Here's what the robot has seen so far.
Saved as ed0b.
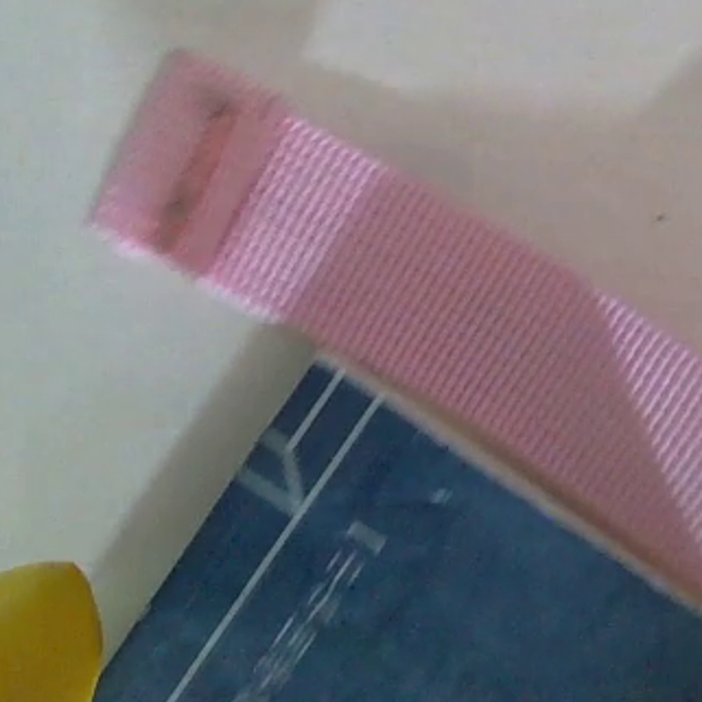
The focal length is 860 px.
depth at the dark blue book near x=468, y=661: 10.5 cm.
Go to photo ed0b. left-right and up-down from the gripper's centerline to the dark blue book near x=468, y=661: 0.2 cm left; 1.4 cm down.
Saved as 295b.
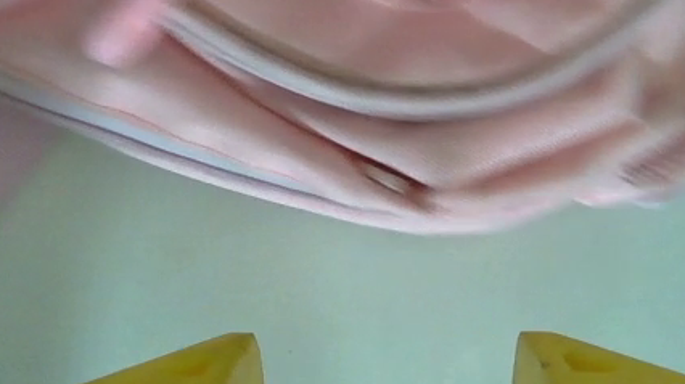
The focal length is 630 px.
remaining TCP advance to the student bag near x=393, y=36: 7.9 cm.
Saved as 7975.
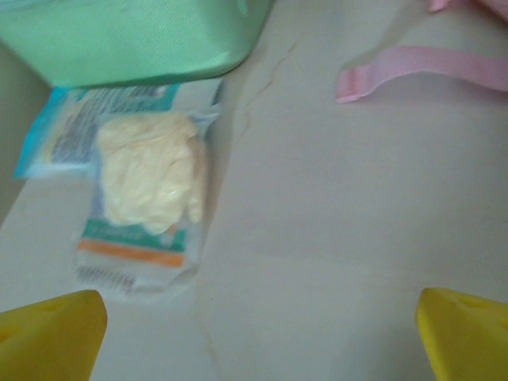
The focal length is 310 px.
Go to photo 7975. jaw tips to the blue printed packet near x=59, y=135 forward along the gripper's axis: 18.0 cm.
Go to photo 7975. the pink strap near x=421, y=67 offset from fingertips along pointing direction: 11.7 cm.
